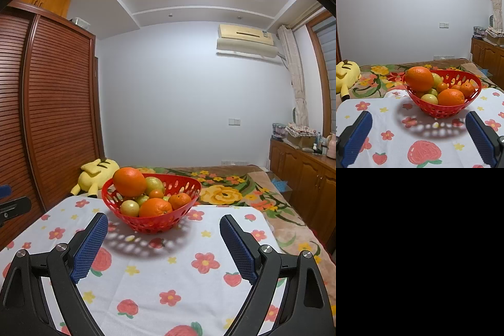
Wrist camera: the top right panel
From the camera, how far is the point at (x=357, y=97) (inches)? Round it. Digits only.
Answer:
35
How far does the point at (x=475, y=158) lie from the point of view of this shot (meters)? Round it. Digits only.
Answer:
0.26
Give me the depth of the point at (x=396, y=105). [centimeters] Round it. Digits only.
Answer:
45
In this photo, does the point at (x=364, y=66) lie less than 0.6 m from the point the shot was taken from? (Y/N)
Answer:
N
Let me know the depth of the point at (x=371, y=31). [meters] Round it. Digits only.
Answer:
1.93
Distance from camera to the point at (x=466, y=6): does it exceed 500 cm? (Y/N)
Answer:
N
